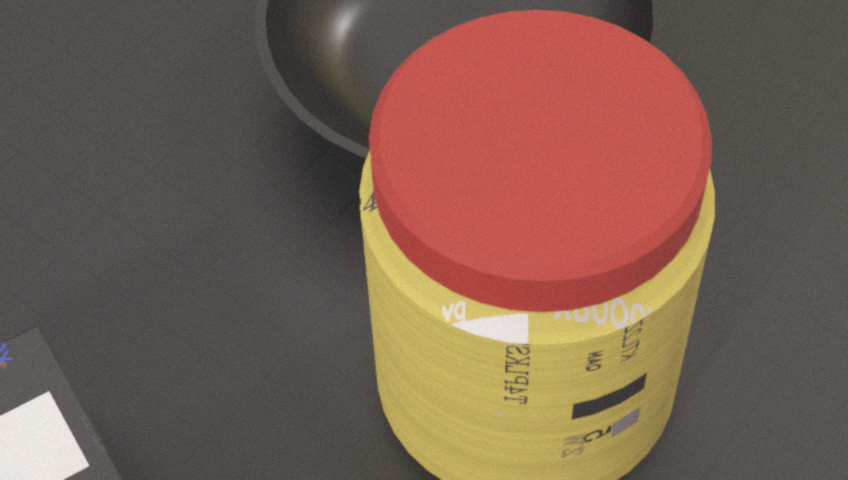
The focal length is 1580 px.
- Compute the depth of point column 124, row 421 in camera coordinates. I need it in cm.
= 38.4
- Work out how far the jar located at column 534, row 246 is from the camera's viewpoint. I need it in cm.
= 29.2
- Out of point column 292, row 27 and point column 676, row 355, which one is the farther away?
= point column 292, row 27
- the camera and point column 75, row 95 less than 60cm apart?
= Yes
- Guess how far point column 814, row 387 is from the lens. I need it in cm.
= 38.5
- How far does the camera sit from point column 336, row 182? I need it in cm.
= 42.3
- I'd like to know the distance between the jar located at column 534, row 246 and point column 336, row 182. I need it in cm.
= 13.9
